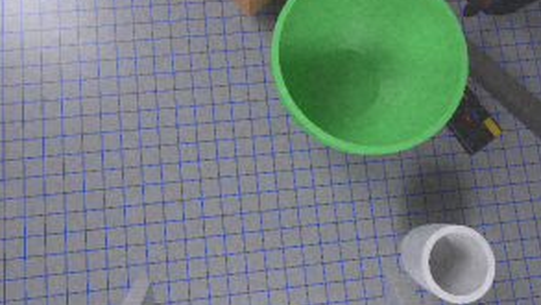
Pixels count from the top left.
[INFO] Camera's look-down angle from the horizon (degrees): 82
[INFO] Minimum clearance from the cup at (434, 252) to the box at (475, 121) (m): 0.066
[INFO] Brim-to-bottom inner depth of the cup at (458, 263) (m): 0.039
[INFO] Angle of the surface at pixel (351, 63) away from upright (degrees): 90
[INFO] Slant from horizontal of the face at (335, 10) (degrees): 62
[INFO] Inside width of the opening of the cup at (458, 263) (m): 0.043
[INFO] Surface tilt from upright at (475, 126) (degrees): 90
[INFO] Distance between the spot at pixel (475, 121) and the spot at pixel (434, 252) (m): 0.115
